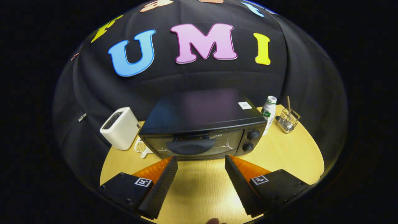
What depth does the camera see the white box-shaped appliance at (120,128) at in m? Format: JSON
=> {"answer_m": 0.352}
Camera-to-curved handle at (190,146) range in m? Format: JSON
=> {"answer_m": 0.206}
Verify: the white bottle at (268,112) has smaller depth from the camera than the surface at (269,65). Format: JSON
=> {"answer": true}
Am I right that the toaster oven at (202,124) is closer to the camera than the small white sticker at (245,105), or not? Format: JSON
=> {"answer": true}
